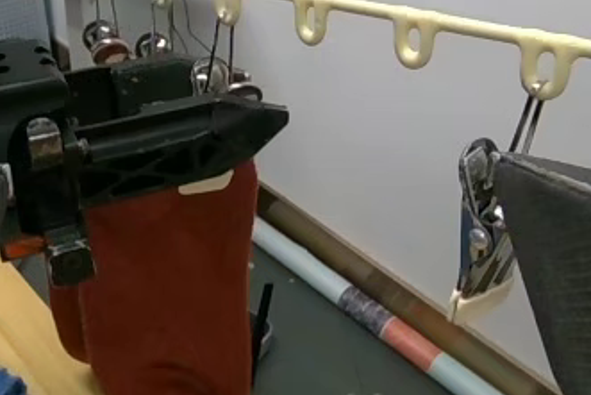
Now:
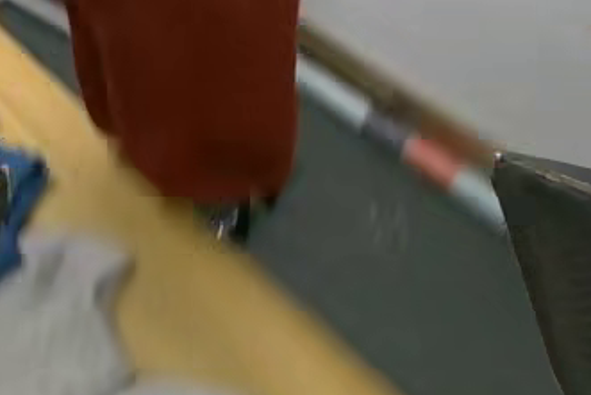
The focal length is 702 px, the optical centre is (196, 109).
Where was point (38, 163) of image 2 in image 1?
[18, 385]
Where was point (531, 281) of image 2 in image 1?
on the gripper
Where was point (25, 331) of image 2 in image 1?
out of view
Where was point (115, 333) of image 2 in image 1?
out of view
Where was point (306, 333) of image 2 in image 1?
out of view
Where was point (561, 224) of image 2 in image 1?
on the gripper
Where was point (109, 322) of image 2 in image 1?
out of view
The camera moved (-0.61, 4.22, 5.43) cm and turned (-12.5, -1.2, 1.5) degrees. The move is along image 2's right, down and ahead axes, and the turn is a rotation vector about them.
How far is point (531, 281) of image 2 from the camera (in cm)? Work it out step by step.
In image 1: it moves with the camera, so can't triangulate
Estimated depth ≈ 9.7 cm
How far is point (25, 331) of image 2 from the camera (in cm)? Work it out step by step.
In image 1: out of view, so can't triangulate
Estimated depth ≈ 32.0 cm
